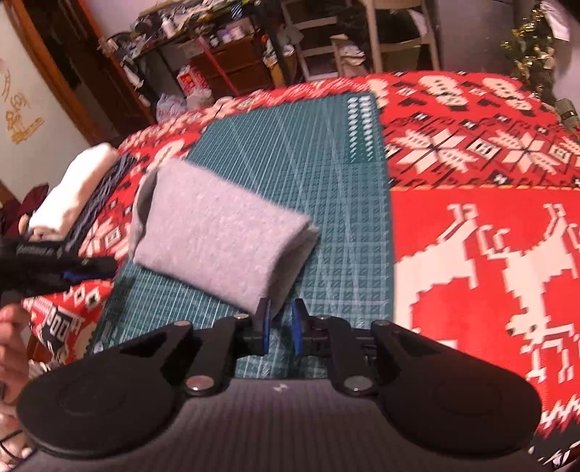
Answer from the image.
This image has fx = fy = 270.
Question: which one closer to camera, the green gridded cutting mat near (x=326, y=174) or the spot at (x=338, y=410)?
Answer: the spot at (x=338, y=410)

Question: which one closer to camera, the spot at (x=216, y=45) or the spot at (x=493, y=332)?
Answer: the spot at (x=493, y=332)

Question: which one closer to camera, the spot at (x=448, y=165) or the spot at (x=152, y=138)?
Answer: the spot at (x=448, y=165)

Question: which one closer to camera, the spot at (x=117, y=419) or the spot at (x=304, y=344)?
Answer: the spot at (x=117, y=419)

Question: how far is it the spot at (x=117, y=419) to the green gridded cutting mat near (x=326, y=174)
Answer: 27.2 centimetres

